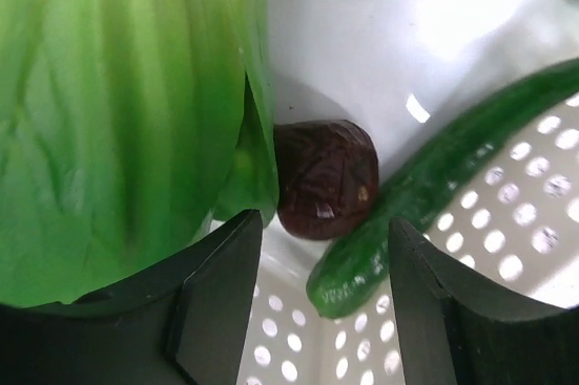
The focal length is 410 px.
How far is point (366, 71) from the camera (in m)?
0.180
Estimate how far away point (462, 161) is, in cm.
17.1
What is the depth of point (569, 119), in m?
0.153
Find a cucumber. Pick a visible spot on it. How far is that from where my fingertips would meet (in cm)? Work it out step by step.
Where the fingertips would meet: at (321, 226), depth ≈ 14.9 cm
Cucumber: at (351, 270), depth ≈ 17.7 cm
Ahead = object depth − fingertip depth = 17.7 − 14.9 = 2.8 cm
Right of the fingertips ≈ 1.2 cm
Down from the fingertips ≈ 2.2 cm
Total distance = √(ahead² + right² + down²) = √(2.8² + 1.2² + 2.2²) = 3.8 cm
